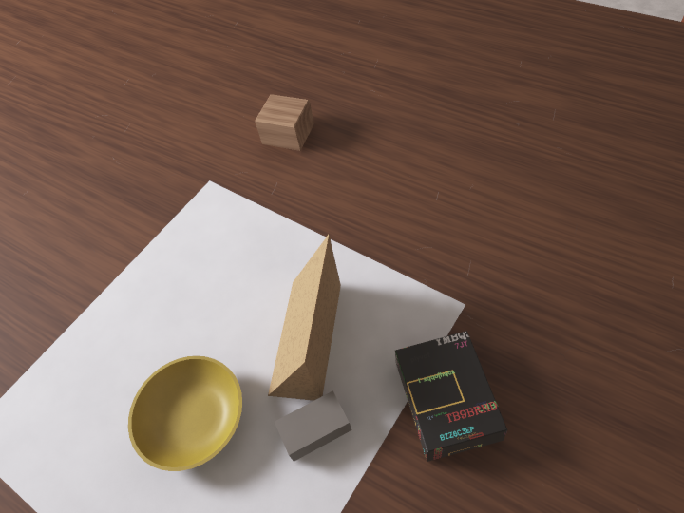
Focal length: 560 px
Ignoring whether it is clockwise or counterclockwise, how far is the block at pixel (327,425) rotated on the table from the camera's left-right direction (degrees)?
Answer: Roughly 27 deg
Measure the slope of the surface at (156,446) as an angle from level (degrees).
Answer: Roughly 42 deg
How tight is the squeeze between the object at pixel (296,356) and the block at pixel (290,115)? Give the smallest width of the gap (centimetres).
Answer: Roughly 17.7 cm
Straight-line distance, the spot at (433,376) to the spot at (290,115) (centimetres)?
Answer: Roughly 33.8 cm
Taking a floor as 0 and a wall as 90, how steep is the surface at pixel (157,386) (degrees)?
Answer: Roughly 50 deg
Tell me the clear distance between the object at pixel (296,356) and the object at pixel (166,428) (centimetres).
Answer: Roughly 2.6 cm
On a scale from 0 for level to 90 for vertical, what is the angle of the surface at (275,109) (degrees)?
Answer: Roughly 0 deg
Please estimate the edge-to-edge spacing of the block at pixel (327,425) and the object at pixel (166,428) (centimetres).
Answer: Roughly 2.9 cm
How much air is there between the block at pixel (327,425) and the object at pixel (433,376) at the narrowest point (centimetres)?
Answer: Roughly 5.1 cm
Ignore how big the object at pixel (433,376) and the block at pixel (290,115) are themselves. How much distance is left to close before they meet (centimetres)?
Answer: Roughly 28.4 cm
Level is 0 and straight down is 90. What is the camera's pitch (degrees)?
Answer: Roughly 56 deg
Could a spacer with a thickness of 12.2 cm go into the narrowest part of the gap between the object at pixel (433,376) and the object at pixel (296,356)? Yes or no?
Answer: No
